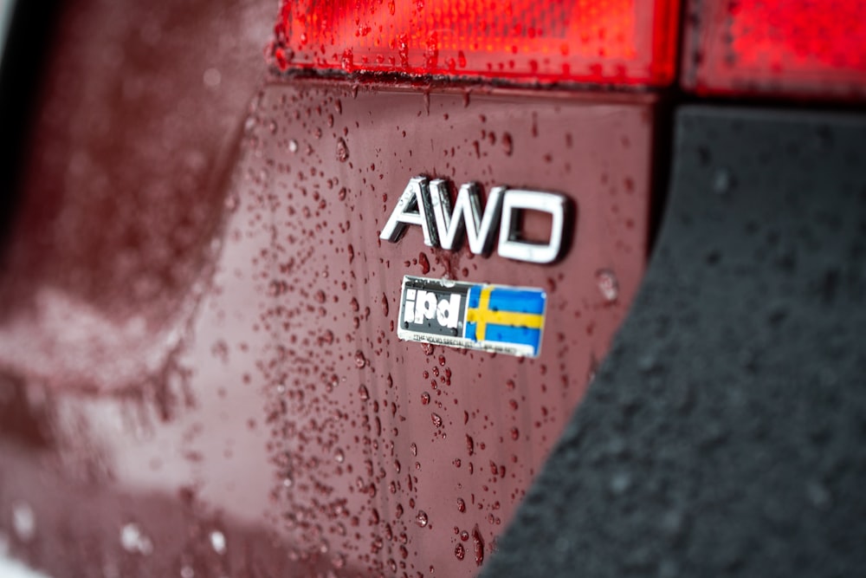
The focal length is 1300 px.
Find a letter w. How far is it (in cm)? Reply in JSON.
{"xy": [465, 215], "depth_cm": 55.3}
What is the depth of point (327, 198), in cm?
63.8
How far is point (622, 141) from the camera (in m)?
0.502
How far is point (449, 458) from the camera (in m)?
0.590
